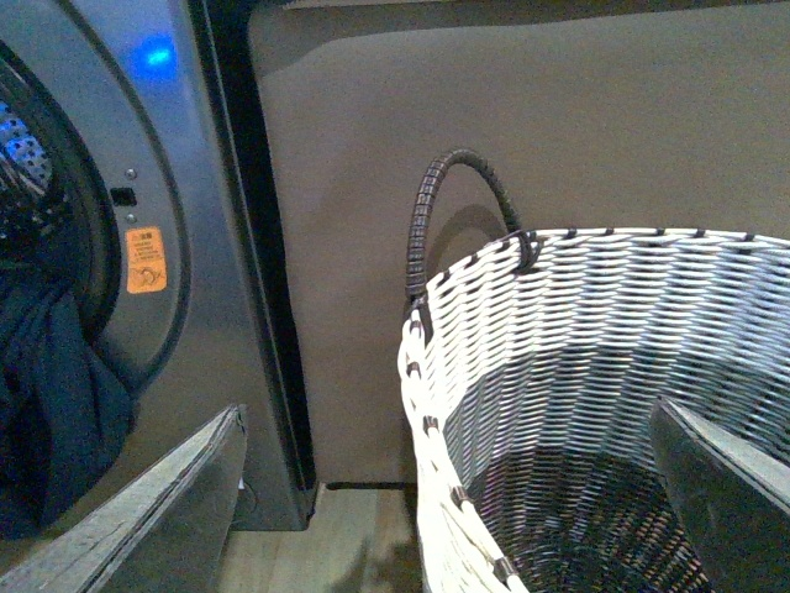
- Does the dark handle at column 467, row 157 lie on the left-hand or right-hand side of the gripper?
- Right.
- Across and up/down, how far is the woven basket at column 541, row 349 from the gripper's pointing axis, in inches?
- Right: 5.0 in, down: 7.7 in.
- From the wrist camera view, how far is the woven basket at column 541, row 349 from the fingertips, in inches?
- ~14.9 in.
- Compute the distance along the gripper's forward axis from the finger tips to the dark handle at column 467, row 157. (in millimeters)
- ~264 mm.
